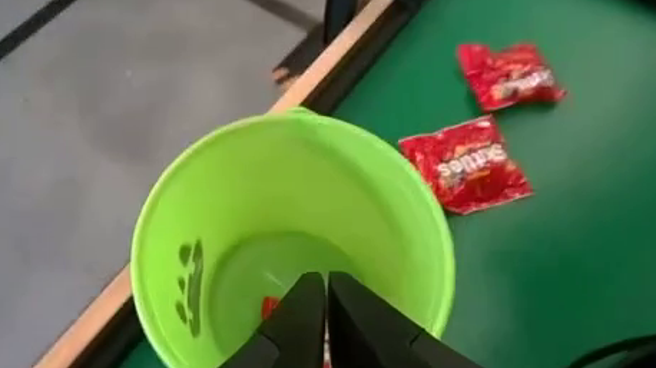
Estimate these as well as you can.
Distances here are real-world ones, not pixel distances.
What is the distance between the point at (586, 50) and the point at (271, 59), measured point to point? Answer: 1.21 metres
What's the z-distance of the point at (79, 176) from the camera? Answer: 1.29 metres
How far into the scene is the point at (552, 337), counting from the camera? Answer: 0.31 metres
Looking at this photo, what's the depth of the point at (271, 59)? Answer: 1.54 metres
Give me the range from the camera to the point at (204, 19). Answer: 1.61 metres
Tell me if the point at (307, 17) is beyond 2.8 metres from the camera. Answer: No
